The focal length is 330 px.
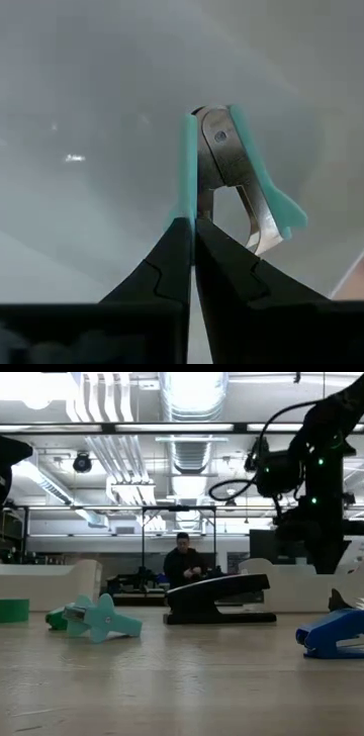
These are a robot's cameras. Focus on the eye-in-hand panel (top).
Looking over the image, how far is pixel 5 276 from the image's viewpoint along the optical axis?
0.471 feet

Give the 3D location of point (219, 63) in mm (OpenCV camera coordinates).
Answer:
(16, -52, 146)

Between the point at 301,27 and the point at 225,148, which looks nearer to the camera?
the point at 225,148

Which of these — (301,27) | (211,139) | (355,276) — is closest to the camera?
(211,139)

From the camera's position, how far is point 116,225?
6.00 inches

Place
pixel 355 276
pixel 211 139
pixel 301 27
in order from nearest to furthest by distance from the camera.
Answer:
pixel 211 139, pixel 301 27, pixel 355 276

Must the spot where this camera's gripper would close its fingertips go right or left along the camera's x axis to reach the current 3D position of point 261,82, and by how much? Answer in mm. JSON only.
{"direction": "right", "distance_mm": 30}

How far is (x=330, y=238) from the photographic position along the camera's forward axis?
0.591 ft

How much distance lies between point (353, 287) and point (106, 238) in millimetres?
143

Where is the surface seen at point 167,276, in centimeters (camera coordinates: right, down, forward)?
(-0.3, 1.9, 6.7)

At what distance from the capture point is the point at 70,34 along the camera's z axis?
0.131 metres

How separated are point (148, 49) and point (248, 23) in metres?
0.045

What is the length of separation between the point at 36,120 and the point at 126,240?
2.61 inches

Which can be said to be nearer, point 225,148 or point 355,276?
point 225,148

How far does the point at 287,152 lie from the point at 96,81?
9.6cm

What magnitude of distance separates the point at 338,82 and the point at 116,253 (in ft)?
0.441

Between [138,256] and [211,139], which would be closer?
[211,139]

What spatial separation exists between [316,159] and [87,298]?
0.433ft

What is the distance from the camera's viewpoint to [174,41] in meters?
0.140

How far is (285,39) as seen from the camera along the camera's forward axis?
0.149m

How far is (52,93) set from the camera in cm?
13.4

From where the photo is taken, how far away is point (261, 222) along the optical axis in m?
0.126

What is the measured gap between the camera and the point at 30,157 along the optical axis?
0.137 meters

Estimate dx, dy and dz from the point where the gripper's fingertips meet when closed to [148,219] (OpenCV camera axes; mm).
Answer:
(-22, -1, 46)

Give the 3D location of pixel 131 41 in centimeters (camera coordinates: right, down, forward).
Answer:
(-2.1, -5.9, 13.7)

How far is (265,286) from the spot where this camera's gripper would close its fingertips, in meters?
0.047

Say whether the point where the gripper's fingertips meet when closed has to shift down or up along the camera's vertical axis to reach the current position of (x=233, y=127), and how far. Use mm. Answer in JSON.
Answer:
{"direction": "up", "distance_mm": 38}
